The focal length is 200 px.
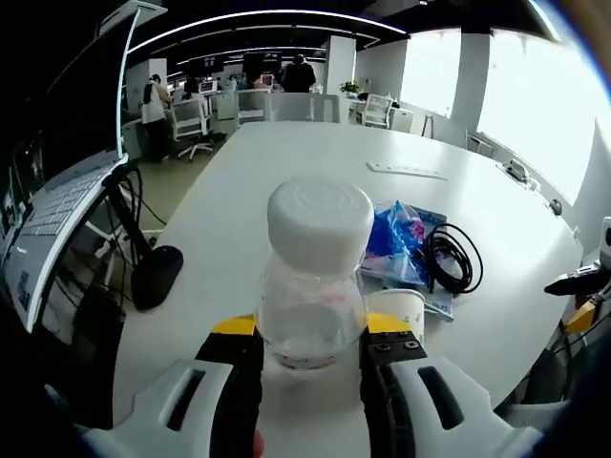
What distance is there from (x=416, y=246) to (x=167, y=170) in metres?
2.93

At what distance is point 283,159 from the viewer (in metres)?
0.51

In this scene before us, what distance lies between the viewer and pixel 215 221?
307mm

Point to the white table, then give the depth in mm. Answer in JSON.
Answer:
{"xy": [286, 161], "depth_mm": 500}

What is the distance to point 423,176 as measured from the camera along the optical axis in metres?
0.52

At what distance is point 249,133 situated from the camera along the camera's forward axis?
0.72m

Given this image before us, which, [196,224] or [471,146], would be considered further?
[471,146]

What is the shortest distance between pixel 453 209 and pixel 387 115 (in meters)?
3.28

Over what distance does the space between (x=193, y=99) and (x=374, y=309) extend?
2902 mm

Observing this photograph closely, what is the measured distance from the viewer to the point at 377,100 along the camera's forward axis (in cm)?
273.1

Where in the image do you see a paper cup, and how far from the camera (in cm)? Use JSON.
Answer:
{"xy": [399, 309], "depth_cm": 14.9}

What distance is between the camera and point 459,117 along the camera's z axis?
2.17m

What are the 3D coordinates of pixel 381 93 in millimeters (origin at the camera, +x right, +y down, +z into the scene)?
(1849, -3561, 4240)

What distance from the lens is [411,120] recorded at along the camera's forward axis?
2.93 meters

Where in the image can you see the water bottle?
[312, 277]

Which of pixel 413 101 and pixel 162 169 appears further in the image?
pixel 413 101

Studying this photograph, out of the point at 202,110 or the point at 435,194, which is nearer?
the point at 435,194

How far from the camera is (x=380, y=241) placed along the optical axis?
241mm

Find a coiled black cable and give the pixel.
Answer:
[449, 258]

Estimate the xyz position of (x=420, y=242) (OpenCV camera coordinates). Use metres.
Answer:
(0.161, 0.022, 0.267)

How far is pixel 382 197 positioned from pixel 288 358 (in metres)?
0.37
